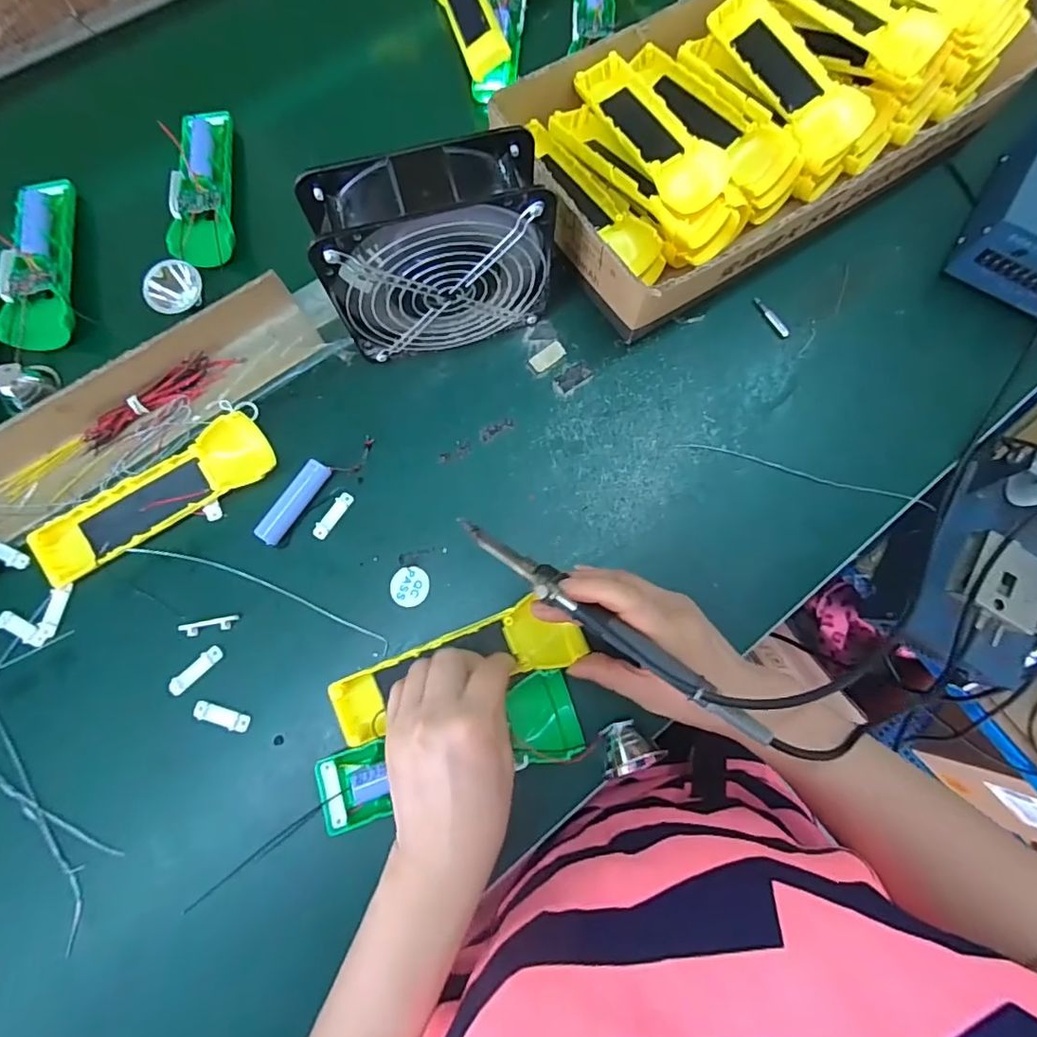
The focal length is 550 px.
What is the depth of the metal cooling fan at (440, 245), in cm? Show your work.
Edge pixels: (309, 262), (555, 210)
Physical size ≈ 17.6 cm
Apparent size = √((555 - 309)² + (262 - 210)²) = 251 px
Distance = focal length · physical size / apparent size = 550 · 17.6 / 251 = 38.6 cm
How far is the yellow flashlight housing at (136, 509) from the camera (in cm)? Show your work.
Edge pixels: (35, 561), (264, 434)
Physical size ≈ 18.6 cm
Apparent size = √((264 - 35)² + (561 - 434)²) = 262 px
Distance = focal length · physical size / apparent size = 550 · 18.6 / 262 = 39.0 cm
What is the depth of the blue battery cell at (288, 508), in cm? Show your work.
Edge pixels: (323, 464), (262, 542)
Physical size ≈ 7.2 cm
Apparent size = √((323 - 262)² + (542 - 464)²) = 99 px
Distance = focal length · physical size / apparent size = 550 · 7.2 / 99 = 40.0 cm
